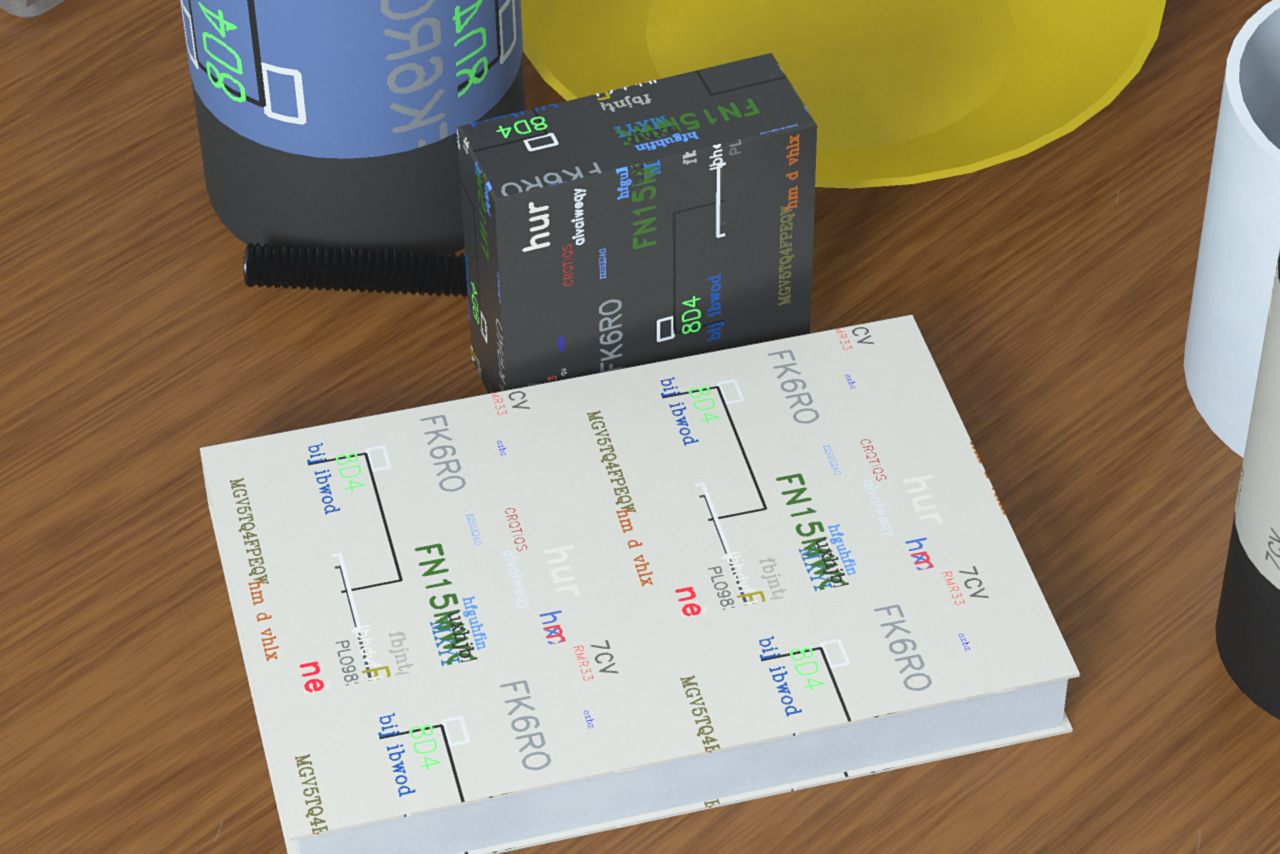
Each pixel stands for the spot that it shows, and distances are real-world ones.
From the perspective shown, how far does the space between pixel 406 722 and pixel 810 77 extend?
0.266 metres

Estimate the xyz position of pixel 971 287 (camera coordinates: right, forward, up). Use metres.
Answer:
(0.087, 0.853, 0.037)

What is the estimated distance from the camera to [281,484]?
2.547 ft

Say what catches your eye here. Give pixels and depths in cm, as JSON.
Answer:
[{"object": "box", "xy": [639, 225], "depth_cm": 78.1}]

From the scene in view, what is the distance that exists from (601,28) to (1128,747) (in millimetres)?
282

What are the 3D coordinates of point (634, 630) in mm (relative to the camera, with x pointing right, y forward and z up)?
(-1, 742, -46)

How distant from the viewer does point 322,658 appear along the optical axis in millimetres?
737

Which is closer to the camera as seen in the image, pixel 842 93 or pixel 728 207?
pixel 728 207

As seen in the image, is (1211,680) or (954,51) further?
(954,51)

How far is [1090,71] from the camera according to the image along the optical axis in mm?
888

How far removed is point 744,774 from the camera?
2.390 feet

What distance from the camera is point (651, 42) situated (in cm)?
92.1

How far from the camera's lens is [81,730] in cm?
75.0

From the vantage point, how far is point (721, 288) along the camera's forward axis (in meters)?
0.805

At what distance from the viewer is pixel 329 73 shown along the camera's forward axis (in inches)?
31.94

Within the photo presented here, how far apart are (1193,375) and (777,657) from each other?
0.495 feet

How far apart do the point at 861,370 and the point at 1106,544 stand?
73mm

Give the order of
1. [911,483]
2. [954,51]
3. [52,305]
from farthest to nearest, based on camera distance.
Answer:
[954,51], [52,305], [911,483]
